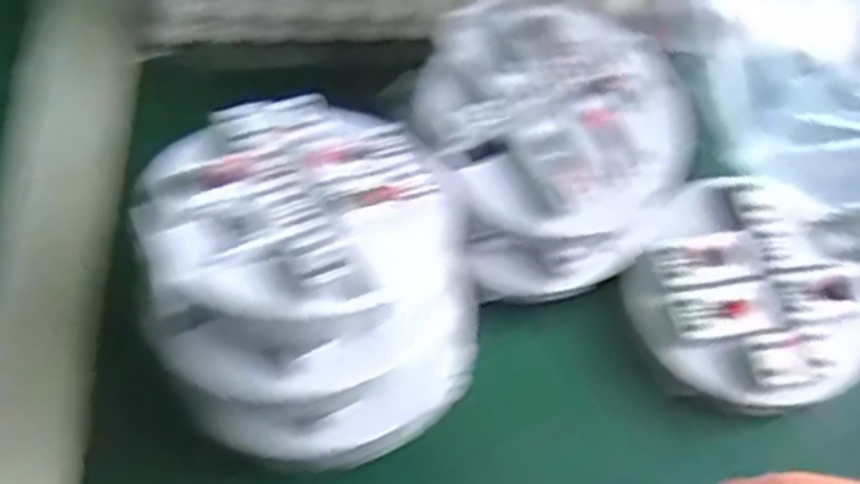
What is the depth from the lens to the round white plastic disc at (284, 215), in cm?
29.5
